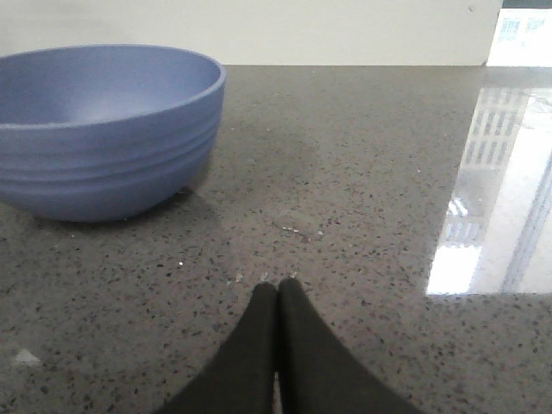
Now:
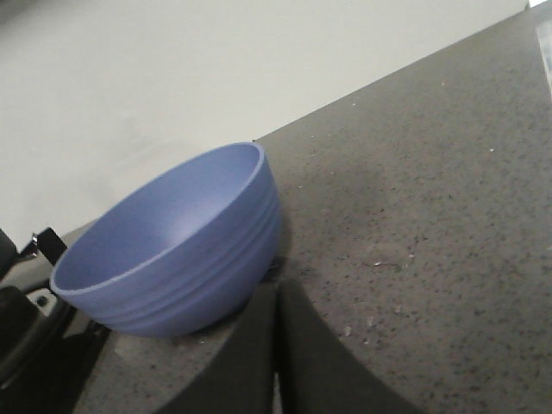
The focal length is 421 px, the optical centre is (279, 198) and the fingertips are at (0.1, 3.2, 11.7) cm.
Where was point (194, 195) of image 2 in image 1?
[122, 84]
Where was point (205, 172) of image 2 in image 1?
[146, 66]
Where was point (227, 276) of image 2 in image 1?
[137, 179]
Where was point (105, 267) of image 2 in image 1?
out of view
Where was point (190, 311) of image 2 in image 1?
[78, 197]
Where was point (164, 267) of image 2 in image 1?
[75, 139]
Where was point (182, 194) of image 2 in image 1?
[109, 77]
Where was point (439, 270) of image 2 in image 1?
[341, 255]
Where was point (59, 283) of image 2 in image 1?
out of view
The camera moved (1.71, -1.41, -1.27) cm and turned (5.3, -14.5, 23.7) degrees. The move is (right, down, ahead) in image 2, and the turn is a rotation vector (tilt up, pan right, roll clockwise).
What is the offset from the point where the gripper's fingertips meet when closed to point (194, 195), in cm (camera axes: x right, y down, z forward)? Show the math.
Match in image 1: (122, 84)
Lens distortion: small
Without the rotation = (122, 84) rotated by (-5.3, 14.5, -23.7) degrees = (212, 176)
Shift in y = 176 − 195 = -19 px
Pixels from centre = 176 − 198 = -22 px
Depth = (focal length × move down − pixels from centre × move ahead) ÷ shift = (421 × (-1.41) − (-22) × (-1.27)) ÷ (-19) = (-593.61 − 27.94) ÷ (-19) = -621.55 ÷ (-19) = 32.7 cm
Right of the camera = (x − centre x) × depth ÷ focal length = (194 − 279) × 32.7 ÷ 421 = -6.6 cm
Down from the camera = (y − centre y) × depth ÷ focal length = (195 − 198) × 32.7 ÷ 421 = -0.2 cm
From the fingertips = (right, down, depth) − fingertips = (-6.6, -0.2, 32.7) − (0.1, 3.2, 11.7) = (-6.7, -3.4, 21.0) cm
Would the fingertips close on that exact spot? no
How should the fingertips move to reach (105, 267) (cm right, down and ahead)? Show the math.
Match in image 1: out of view, so can't triangulate
Depth by eye ≈ 29.4 cm
Right of the camera ≈ -12.0 cm
Down from the camera ≈ 4.8 cm
From the fingertips = (right, down, depth) − fingertips = (-12.0, 4.8, 29.4) − (0.1, 3.2, 11.7) = (-12.1, 1.6, 17.7) cm
Would the fingertips close on that exact spot? no
